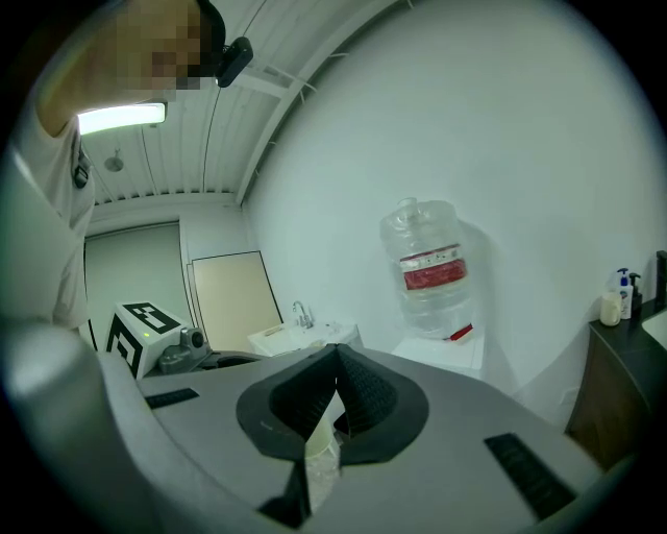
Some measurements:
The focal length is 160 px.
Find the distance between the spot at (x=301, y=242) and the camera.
Its depth is about 1.260 m.

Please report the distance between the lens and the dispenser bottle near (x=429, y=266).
Roughly 0.389 m from the viewpoint.

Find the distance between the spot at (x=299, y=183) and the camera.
It's roughly 1.180 m from the lens.

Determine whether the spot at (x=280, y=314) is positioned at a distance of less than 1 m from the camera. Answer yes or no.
no

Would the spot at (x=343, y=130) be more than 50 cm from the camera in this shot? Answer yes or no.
yes

